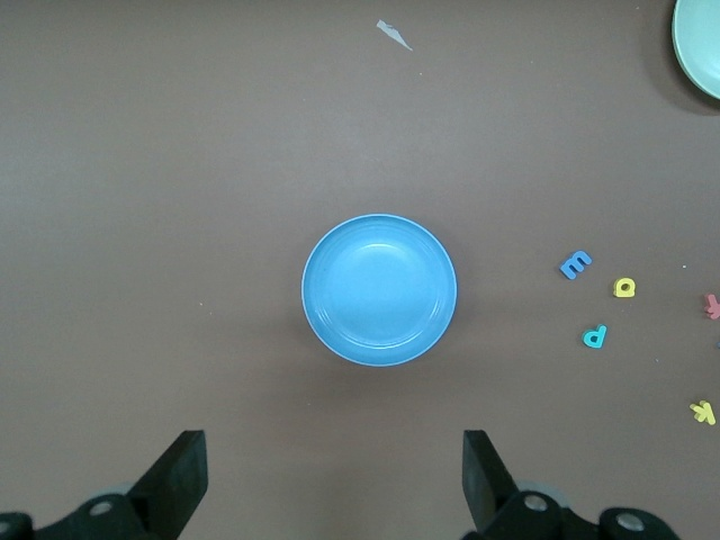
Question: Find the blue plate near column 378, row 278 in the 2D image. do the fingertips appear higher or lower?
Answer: Lower.

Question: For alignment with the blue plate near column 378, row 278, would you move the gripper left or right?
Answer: Right.

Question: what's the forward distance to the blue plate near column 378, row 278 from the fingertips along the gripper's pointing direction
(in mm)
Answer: 410 millimeters.

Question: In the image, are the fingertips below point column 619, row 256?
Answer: Yes.

